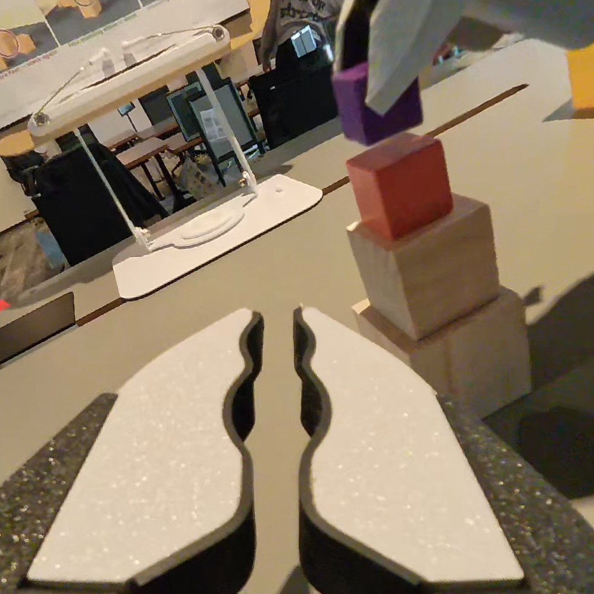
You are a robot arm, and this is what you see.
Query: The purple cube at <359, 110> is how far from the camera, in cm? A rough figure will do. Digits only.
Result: 16
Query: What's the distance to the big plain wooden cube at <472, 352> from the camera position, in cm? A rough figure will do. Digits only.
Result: 19
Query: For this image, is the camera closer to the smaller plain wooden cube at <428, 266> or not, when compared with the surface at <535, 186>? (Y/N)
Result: Y
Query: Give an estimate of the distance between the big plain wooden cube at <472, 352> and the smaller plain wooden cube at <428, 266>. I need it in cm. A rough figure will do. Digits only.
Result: 4
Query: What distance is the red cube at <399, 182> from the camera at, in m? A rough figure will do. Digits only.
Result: 0.17
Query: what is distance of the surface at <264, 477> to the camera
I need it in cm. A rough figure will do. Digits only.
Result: 22
